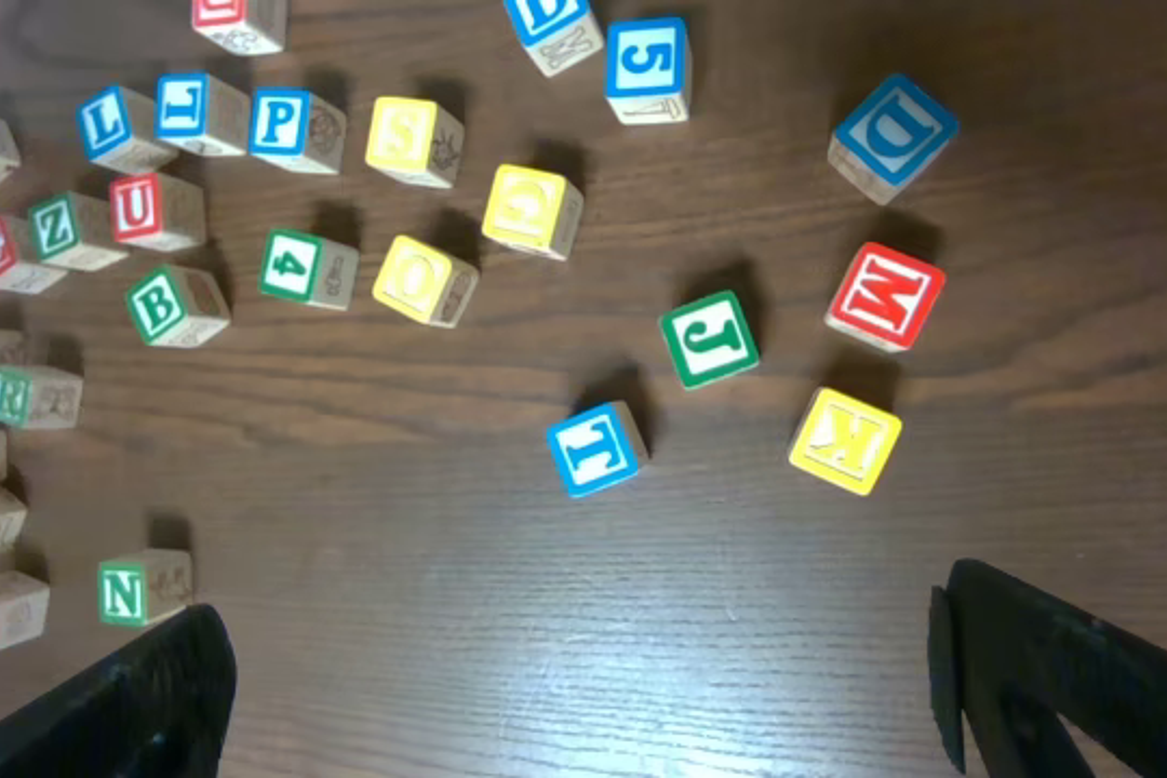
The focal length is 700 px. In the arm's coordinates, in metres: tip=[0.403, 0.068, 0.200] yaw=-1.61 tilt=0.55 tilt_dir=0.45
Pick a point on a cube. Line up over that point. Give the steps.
Cube: pixel (418, 130)
Spot straight below the gripper: (700, 493)
Gap right in the picture ≈ -0.115 m
Gap up in the picture ≈ 0.153 m
Picture right, in the arm's axes = (cos(yaw), sin(yaw)) = (cos(-1.61), sin(-1.61)) = (-0.039, -0.999)
Picture up, in the arm's axes = (-sin(yaw), cos(yaw)) = (0.999, -0.039)
Move = gap right × picture right + gap up × picture up = -0.115 × (-0.039, -0.999) + 0.153 × (0.999, -0.039) = (0.157, 0.109) m
Goal = tip + move = (0.403, 0.068) + (0.157, 0.109) = (0.560, 0.177) m
Distance to move = √(0.157² + 0.109²) = 0.191 m
Lined up before moving (within 0.02 m)? 0.191 ≥ 0.02, so no
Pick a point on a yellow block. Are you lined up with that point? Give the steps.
Yellow block: pixel (850, 433)
Spot straight below the gripper: (700, 493)
Gap right in the picture ≈ 0.055 m
Gap up in the picture ≈ 0.026 m
Picture right, in the arm's axes = (cos(yaw), sin(yaw)) = (cos(-1.61), sin(-1.61)) = (-0.039, -0.999)
Picture up, in the arm's axes = (-sin(yaw), cos(yaw)) = (0.999, -0.039)
Move = gap right × picture right + gap up × picture up = 0.055 × (-0.039, -0.999) + 0.026 × (0.999, -0.039) = (0.024, -0.056) m
Goal = tip + move = (0.403, 0.068) + (0.024, -0.056) = (0.427, 0.012) m
Distance to move = √(0.024² + (-0.056)²) = 0.061 m
Lined up (within 0.02 m)? 0.061 ≥ 0.02, so no
